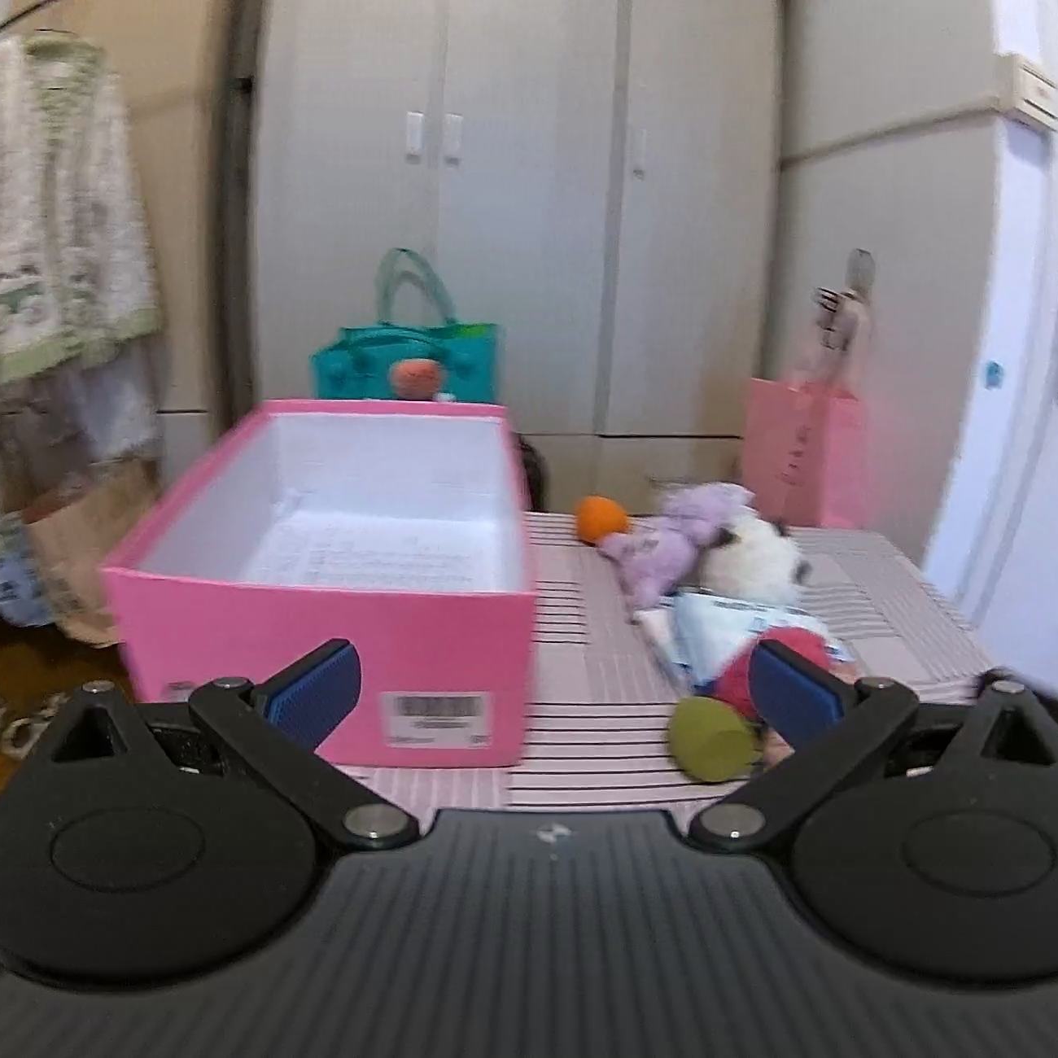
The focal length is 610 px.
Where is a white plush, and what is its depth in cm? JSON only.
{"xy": [761, 567], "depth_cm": 40.5}
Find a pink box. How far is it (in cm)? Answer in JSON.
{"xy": [372, 523], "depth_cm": 52.2}
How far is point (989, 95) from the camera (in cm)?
47.7
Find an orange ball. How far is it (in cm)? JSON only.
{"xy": [598, 516], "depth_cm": 51.6}
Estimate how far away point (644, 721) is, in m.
0.34
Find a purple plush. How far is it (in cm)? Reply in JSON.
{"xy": [653, 556], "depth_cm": 43.7}
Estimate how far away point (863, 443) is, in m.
0.85
